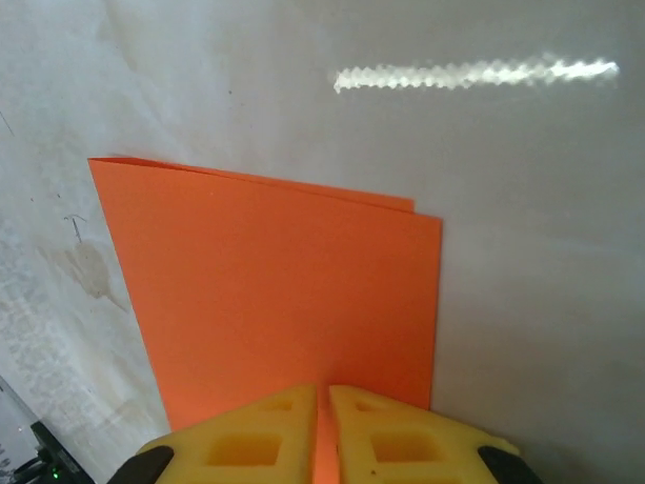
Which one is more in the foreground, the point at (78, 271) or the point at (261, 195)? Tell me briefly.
That would be the point at (261, 195).
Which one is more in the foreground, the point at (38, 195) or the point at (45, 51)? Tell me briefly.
That would be the point at (45, 51).
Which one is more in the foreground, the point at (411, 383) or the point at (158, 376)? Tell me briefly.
That would be the point at (411, 383).
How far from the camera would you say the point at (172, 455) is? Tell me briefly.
Its depth is about 0.061 m.
